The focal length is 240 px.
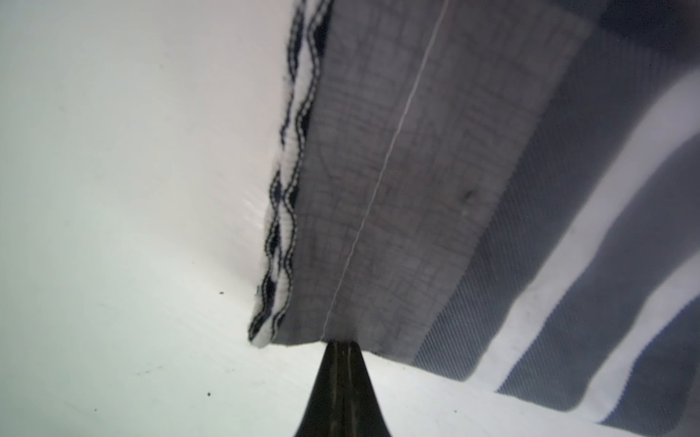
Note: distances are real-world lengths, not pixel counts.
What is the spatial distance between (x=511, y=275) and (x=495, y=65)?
6.2 centimetres

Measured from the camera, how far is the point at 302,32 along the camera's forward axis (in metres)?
0.060

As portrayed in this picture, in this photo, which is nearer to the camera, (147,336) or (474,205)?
(474,205)

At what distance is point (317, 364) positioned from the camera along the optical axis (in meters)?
0.105

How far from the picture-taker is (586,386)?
98mm

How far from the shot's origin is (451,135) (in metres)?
0.068

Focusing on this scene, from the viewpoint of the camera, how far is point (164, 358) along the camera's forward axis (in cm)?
10.9

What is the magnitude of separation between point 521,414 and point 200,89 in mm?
171

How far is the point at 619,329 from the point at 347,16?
0.429 feet

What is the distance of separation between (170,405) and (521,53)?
0.632 ft

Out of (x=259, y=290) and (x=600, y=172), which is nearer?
(x=600, y=172)

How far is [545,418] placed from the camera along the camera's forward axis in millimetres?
109

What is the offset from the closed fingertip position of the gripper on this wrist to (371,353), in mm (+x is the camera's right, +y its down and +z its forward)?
(10, 2, 5)

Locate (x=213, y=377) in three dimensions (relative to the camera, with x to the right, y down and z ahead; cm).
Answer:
(-6.1, 6.9, 11.2)

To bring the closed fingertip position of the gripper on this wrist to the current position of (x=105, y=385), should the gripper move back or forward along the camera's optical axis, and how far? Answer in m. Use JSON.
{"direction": "forward", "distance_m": 0.023}

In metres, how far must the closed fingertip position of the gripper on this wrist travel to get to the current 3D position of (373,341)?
0.011

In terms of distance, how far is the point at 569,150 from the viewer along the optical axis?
2.68 inches

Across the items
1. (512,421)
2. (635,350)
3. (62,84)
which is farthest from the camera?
(512,421)

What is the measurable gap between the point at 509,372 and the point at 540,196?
0.071m

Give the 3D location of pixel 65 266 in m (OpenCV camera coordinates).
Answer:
(-0.107, 0.018, 0.093)

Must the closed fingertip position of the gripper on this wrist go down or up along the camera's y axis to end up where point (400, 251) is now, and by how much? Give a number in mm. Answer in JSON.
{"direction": "up", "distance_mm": 39}

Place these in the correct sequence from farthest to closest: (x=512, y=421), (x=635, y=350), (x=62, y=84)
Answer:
(x=512, y=421), (x=635, y=350), (x=62, y=84)

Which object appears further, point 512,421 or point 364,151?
point 512,421

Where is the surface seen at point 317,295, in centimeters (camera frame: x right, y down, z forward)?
(-1.0, 2.7, 8.7)

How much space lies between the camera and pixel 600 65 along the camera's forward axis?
6.0 centimetres

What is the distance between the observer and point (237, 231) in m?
0.083
